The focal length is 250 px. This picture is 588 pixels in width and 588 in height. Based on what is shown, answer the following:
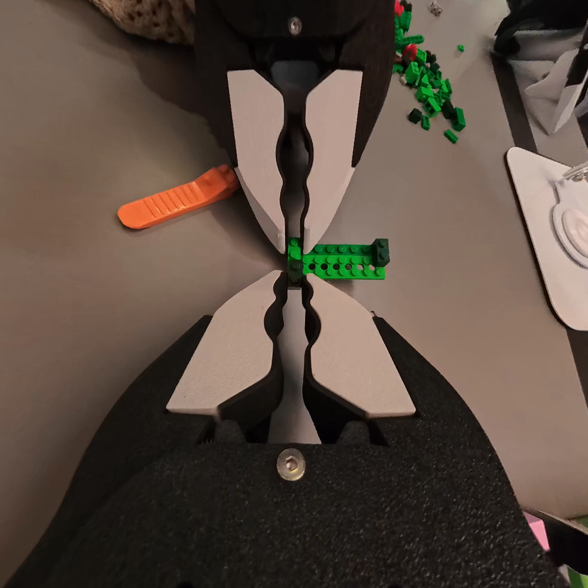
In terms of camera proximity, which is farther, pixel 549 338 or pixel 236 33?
pixel 549 338

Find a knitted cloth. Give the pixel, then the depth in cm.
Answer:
(152, 19), 16.1 cm

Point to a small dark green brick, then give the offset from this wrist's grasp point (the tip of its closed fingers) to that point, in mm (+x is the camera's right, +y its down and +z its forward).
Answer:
[294, 270], offset (0, -3, -6)

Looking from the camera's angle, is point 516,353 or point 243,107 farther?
point 516,353

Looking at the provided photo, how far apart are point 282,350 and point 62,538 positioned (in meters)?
0.113

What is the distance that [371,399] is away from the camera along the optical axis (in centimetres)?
6.6

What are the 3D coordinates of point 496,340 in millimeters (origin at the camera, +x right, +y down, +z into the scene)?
(175, 40, 213)

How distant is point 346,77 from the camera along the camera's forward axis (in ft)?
0.384

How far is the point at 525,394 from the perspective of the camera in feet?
0.677

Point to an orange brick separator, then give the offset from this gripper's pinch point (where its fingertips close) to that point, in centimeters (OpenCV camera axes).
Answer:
(178, 202), offset (-6.9, -4.5, 0.5)

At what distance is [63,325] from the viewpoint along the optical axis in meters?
0.119

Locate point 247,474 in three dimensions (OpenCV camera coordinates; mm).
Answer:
(-9, 35, 48)

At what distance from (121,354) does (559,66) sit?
58.0cm

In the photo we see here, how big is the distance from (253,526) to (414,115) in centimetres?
32.9

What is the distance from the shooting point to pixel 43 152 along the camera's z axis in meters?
0.136

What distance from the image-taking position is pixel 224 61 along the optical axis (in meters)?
0.115

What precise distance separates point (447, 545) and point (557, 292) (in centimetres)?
32.8

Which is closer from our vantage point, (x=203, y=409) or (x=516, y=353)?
(x=203, y=409)

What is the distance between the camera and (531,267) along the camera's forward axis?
257 mm

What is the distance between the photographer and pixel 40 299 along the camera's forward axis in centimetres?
11.9

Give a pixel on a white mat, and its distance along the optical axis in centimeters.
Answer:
(540, 222), 27.8 centimeters
